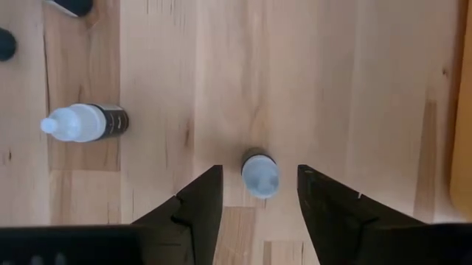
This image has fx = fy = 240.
(1) How far away does the small white-capped bottle @ <82, 122> sit from the point where this was shot? Tell me briefly.
Solution: Roughly 10 cm from the viewpoint.
(2) Where do I need to move, side to side and up and down, to be pointing at the small white-capped bottle @ <82, 122>? Tell me briefly.
Solution: You'd go 8 cm left and 2 cm up.
